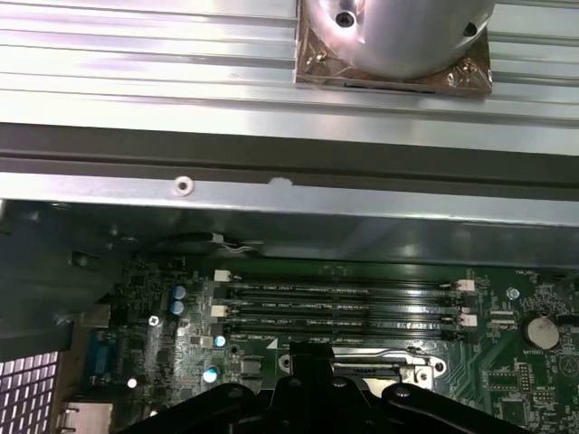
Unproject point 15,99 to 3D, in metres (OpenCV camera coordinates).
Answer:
(-0.203, -0.090, 0.262)

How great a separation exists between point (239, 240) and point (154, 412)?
0.369 ft

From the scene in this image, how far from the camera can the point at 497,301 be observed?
234mm

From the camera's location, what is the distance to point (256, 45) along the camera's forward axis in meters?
0.295

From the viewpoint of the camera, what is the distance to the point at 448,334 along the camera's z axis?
0.225 metres

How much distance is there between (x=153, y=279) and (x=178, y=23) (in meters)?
0.212

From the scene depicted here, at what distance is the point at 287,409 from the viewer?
100mm

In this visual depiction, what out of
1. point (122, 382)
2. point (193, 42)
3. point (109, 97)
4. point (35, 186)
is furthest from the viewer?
point (193, 42)

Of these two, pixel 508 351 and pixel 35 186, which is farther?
pixel 508 351

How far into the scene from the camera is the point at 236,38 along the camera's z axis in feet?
0.967

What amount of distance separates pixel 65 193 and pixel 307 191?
5.8 centimetres

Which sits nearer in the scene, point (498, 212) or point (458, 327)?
point (498, 212)

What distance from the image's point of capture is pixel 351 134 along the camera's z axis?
285mm

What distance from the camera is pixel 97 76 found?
0.890ft

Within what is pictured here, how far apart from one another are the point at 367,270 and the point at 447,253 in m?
0.051

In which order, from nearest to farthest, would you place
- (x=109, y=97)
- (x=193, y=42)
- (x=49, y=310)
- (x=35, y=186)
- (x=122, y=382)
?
1. (x=35, y=186)
2. (x=49, y=310)
3. (x=122, y=382)
4. (x=109, y=97)
5. (x=193, y=42)

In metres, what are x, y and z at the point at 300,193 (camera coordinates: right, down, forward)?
(0.003, -0.007, 0.087)

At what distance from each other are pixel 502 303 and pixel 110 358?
250 millimetres

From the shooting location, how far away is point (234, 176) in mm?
87

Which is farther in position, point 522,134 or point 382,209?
point 522,134

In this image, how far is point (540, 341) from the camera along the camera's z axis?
22.3 cm

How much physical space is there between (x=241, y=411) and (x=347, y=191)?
6.9 cm

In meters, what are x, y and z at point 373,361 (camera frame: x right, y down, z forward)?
(0.051, 0.086, 0.218)
